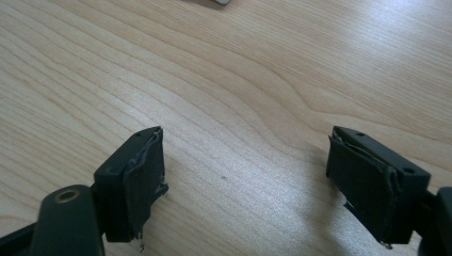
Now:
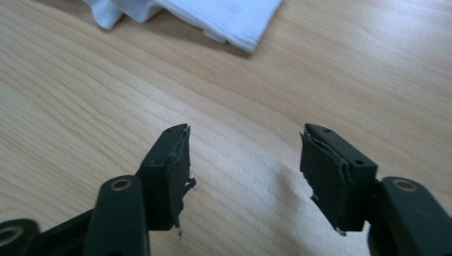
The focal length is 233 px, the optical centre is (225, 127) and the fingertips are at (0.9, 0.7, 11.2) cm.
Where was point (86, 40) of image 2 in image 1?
out of view
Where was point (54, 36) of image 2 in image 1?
out of view
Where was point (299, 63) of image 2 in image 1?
[274, 14]
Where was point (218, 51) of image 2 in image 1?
[189, 3]
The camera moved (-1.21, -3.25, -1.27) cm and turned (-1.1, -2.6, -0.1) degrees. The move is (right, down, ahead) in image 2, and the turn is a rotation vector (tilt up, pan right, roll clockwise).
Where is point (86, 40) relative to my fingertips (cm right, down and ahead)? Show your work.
In image 1: out of view, so can't triangulate
Depth by eye: about 18.2 cm
Right of the camera: about -11.0 cm
Down from the camera: about -6.9 cm
From the fingertips = (right, down, depth) - fingertips = (-11.0, -6.9, 18.2) - (0.9, 0.7, 11.2) = (-11.9, -7.6, 7.0) cm
Would the fingertips close on that exact spot? no
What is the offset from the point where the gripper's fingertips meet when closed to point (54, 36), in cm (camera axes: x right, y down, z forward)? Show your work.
In image 1: out of view, so can't triangulate
Depth by eye: about 18.6 cm
Right of the camera: about -13.8 cm
Down from the camera: about -7.4 cm
From the fingertips = (right, down, depth) - fingertips = (-13.8, -7.4, 18.6) - (0.9, 0.7, 11.2) = (-14.7, -8.1, 7.4) cm
Would the fingertips close on that exact spot? no
